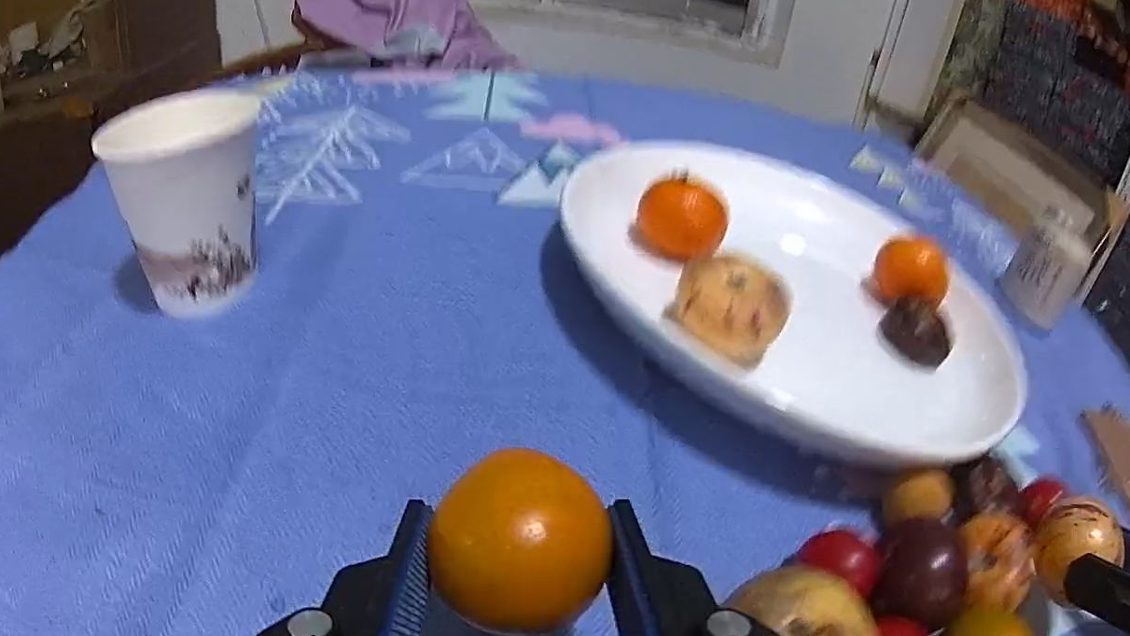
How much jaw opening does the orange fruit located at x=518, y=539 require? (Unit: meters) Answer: The orange fruit located at x=518, y=539 measures 0.036m across.
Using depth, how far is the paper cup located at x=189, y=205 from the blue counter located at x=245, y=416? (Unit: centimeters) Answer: Taking depth into account, the paper cup located at x=189, y=205 and the blue counter located at x=245, y=416 are 8.5cm apart.
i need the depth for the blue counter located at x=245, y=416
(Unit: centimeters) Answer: The blue counter located at x=245, y=416 sits 18.7cm from the camera.
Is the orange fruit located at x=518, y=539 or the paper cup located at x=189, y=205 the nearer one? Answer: Between the orange fruit located at x=518, y=539 and the paper cup located at x=189, y=205, the one more in the foreground is the orange fruit.
